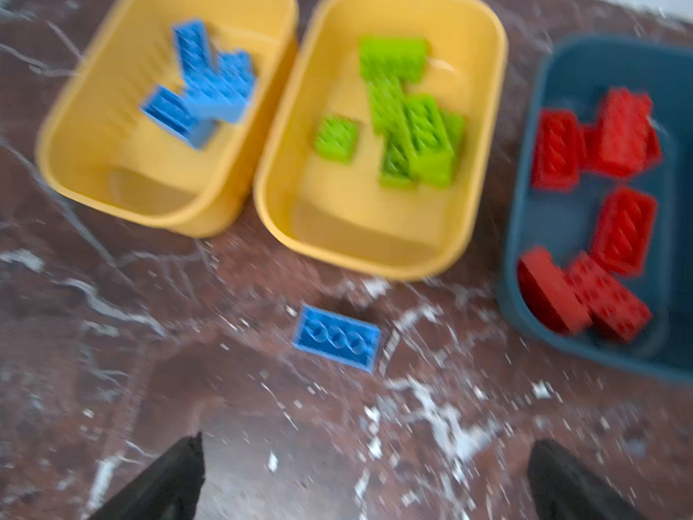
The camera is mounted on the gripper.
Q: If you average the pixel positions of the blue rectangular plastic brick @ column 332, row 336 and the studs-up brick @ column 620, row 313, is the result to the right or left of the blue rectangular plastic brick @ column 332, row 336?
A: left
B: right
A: B
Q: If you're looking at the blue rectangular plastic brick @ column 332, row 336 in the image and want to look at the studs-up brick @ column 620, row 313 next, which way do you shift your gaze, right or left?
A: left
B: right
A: B
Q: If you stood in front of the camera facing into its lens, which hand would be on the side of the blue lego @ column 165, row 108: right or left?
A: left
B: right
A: B
